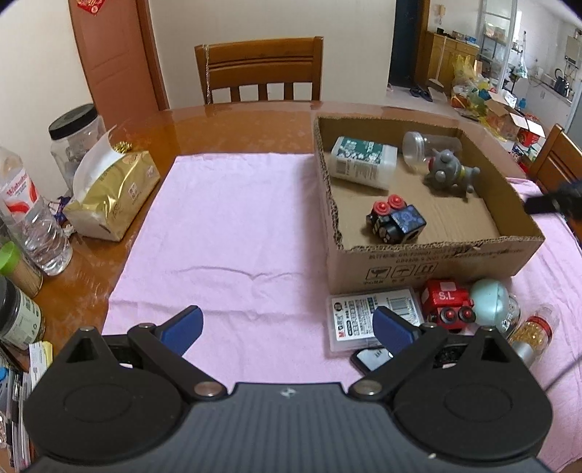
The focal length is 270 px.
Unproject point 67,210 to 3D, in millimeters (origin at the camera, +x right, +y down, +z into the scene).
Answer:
(-296, -46, 273)

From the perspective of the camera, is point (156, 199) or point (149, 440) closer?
point (149, 440)

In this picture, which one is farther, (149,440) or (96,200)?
(96,200)

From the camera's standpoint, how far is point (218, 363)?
0.216 m

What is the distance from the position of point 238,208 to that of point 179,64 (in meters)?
2.038

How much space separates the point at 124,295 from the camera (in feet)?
0.836

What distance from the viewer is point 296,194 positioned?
349 millimetres

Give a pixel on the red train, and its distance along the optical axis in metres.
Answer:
(449,304), 0.215 metres

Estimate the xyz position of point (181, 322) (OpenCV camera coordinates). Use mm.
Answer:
(-50, 37, 118)

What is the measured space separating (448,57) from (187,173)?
3.852 meters

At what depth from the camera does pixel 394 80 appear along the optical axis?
9.899ft

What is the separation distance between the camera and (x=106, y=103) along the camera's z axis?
1.201m

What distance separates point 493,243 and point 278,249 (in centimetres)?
22.0

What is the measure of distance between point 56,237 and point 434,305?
44.8 centimetres

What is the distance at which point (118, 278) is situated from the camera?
271 mm

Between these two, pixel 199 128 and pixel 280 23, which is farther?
pixel 280 23

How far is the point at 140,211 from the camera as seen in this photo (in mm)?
342

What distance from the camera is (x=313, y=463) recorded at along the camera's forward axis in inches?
1.37
